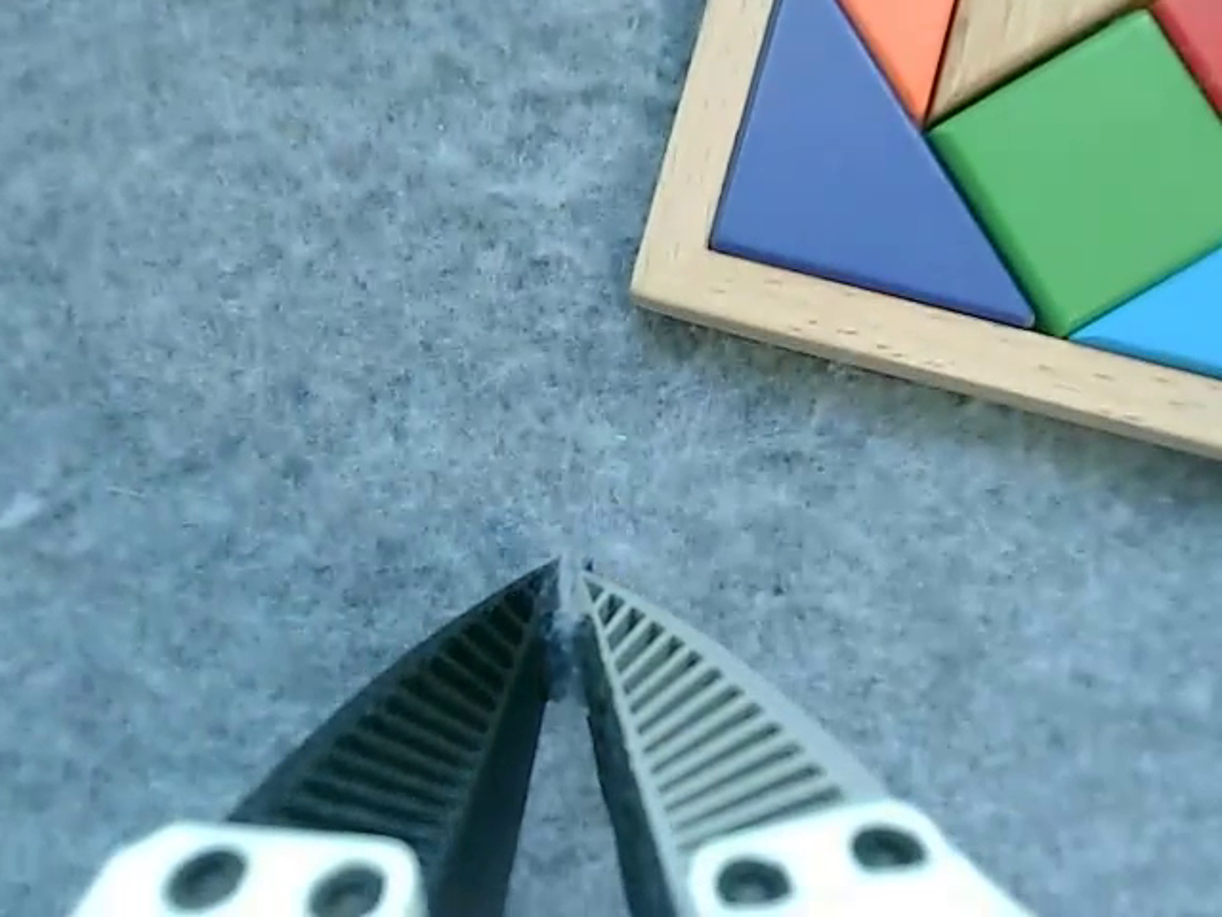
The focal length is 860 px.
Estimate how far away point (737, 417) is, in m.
0.134
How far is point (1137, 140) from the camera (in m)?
0.125
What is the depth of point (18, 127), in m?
0.144
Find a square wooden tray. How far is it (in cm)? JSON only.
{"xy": [927, 344], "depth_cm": 12.5}
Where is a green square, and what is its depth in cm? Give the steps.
Position in the image: (1089, 163)
Edge pixels: (1039, 68), (1161, 277)
Size in pixels = √((1161 − 1039)² + (277 − 68)²) = 242 px
Physical size ≈ 3.5 cm
Distance = focal length × physical size ÷ size in pixels = 860 × 3.5 ÷ 242 = 12.4 cm
